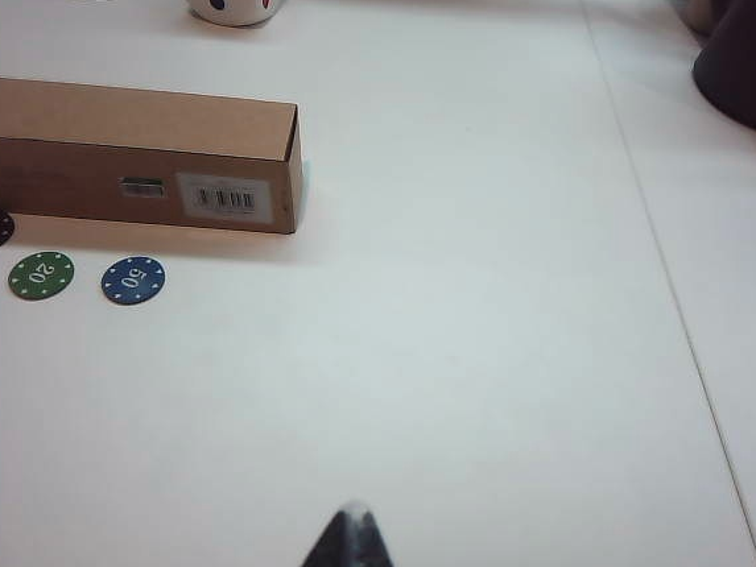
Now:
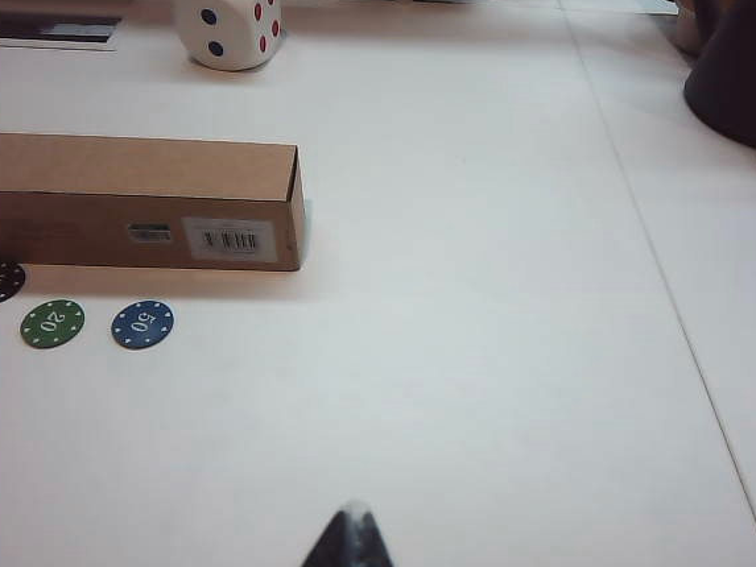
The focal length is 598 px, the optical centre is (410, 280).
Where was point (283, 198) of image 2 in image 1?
[281, 157]
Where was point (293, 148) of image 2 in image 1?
[293, 106]
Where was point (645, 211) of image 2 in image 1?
[648, 191]
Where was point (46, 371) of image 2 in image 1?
[34, 322]
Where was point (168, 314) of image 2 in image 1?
[159, 271]
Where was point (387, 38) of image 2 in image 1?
[393, 1]
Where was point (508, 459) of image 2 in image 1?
[497, 431]
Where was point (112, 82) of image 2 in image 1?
[109, 31]
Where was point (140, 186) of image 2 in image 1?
[134, 138]
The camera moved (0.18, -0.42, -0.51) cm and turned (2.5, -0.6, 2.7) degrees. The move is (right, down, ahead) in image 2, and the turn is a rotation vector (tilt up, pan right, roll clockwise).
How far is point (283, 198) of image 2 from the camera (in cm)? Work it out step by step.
In image 1: (281, 157)
Lens distortion: small
Corrected for the turn = (281, 157) rotated by (-2.5, 0.6, -2.7) degrees = (284, 190)
Shift in y = 190 - 198 = -8 px, too small to triangulate
Depth by eye: about 39.5 cm
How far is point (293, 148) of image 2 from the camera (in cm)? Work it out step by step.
In image 1: (293, 106)
Lens distortion: small
Corrected for the turn = (293, 106) rotated by (-2.5, 0.6, -2.7) degrees = (293, 140)
Shift in y = 140 - 148 = -8 px, too small to triangulate
Depth by eye: about 43.2 cm
